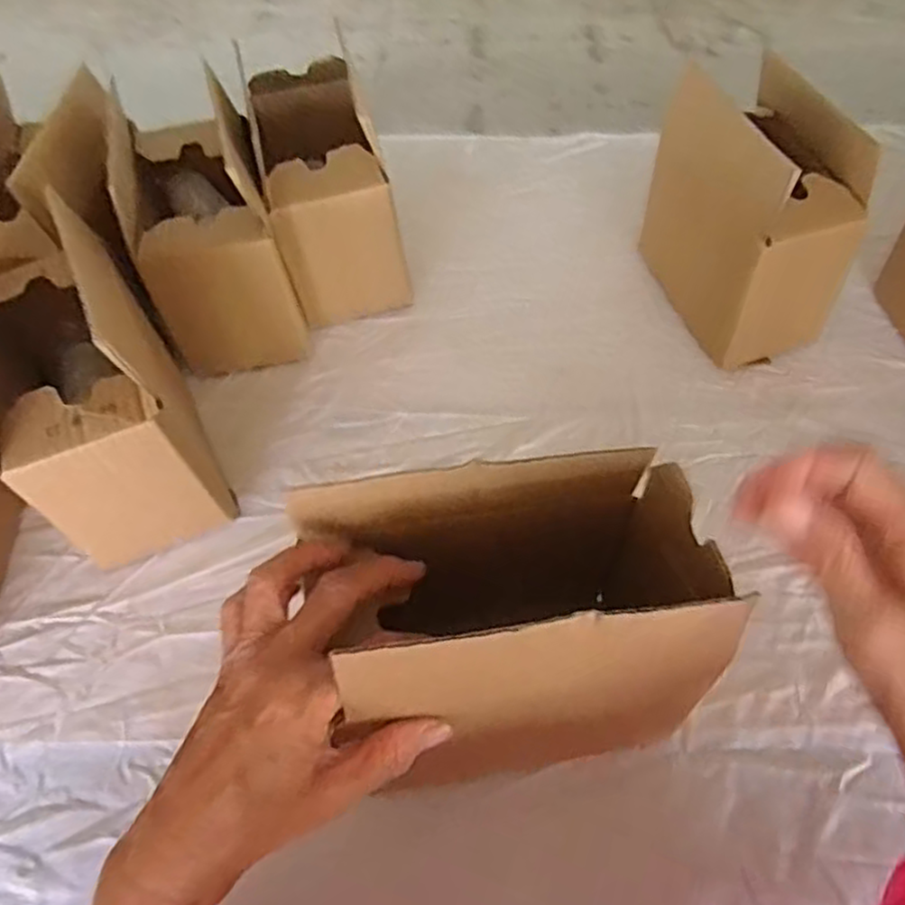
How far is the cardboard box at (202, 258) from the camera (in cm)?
56.6
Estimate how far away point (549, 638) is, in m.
0.294
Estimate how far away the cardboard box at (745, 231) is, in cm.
55.3
